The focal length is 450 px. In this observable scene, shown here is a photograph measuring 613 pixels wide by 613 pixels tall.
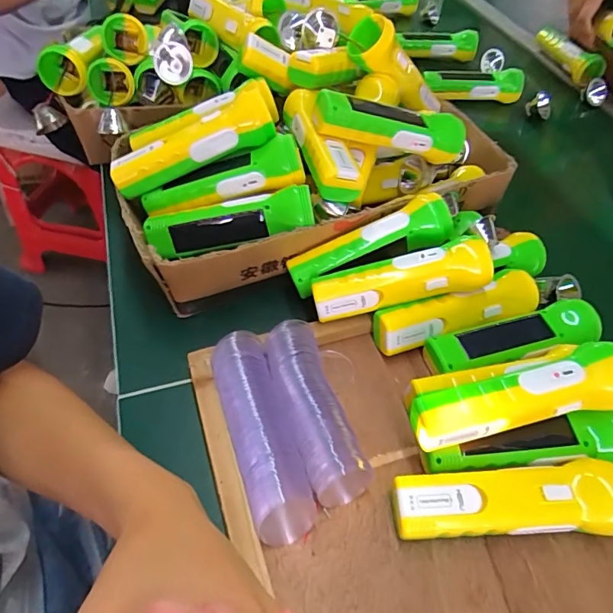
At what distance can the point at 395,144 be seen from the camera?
460 mm

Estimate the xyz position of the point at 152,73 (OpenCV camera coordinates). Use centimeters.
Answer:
(-18.1, -27.4, 52.9)

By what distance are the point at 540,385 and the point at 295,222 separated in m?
0.249

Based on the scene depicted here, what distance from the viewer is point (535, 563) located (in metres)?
0.330

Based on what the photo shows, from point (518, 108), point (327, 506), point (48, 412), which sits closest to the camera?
point (48, 412)

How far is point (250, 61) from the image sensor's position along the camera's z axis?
485 millimetres

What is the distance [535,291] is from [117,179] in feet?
1.387

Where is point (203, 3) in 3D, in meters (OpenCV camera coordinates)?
(-0.132, -0.391, 0.579)

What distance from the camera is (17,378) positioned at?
0.335 m

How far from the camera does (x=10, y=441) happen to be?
0.307 metres

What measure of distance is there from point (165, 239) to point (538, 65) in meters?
0.880

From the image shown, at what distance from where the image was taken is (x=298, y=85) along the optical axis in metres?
0.496

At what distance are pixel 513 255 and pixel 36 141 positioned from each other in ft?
3.458

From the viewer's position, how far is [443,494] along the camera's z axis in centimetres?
32.3

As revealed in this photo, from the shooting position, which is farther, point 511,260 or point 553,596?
point 511,260

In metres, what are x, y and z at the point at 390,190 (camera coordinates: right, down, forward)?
(0.098, -0.135, 0.523)

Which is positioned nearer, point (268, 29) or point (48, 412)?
point (48, 412)

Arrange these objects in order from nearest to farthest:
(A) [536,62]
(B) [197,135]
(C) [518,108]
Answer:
(B) [197,135] < (C) [518,108] < (A) [536,62]

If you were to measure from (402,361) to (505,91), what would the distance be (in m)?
0.578

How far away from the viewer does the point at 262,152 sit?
44.1 centimetres

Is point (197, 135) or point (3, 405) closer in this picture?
point (3, 405)

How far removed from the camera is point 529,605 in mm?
315

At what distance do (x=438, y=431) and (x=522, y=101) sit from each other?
2.410ft
